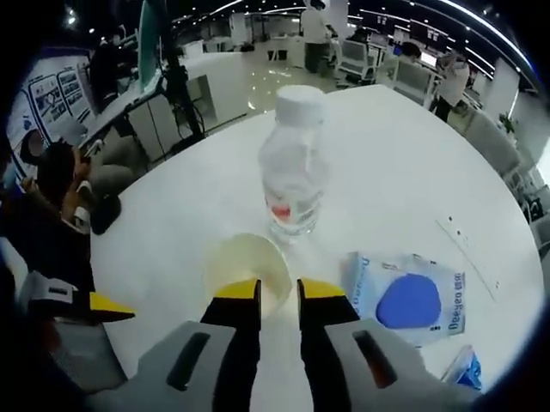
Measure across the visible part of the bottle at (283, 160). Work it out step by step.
True span ≈ 4.9 cm
Opposite edges: (259, 162), (323, 158)
Apparent span = sqrt((323 - 259)^2 + (162 - 158)^2) = 64 px
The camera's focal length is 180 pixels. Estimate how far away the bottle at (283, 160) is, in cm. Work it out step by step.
Distance from the camera = focal length * true span / apparent span = 180 * 4.9 / 64 = 13.8 cm
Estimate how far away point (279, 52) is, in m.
3.403
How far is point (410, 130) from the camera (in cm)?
38.1
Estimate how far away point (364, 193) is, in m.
0.265
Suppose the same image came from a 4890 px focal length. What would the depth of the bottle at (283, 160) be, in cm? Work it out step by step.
Distance from the camera = focal length * true span / apparent span = 4890 * 4.9 / 64 = 374.4 cm
